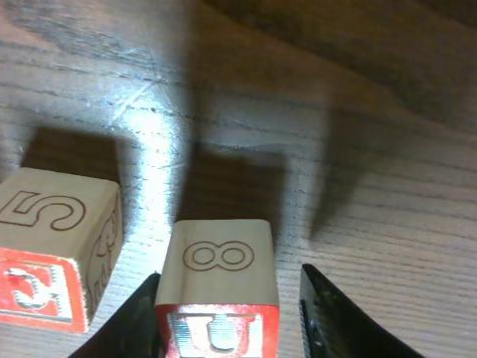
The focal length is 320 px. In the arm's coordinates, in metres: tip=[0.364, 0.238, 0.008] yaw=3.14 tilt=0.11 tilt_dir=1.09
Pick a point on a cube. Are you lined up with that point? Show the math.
Cube: at (31, 249)
Where the gripper would land: (222, 295)
Error right in the picture ≈ -0.041 m
Error up in the picture ≈ 0.029 m
Picture right, in the arm's axes = (cos(yaw), sin(yaw)) = (cos(3.14), sin(3.14)) = (-1.000, 0.002)
Picture up, in the arm's axes = (-sin(yaw), cos(yaw)) = (-0.002, -1.000)
Move = error right * picture right + error up * picture up = -0.041 * (-1.000, 0.002) + 0.029 * (-0.002, -1.000) = (0.041, -0.029) m
Target = tip + move = (0.364, 0.238) + (0.041, -0.029) = (0.405, 0.209) m
Distance to move = sqrt(0.041^2 + (-0.029)^2) = 0.050 m
Lined up (within 0.02 m)? 0.050 >= 0.02, so no
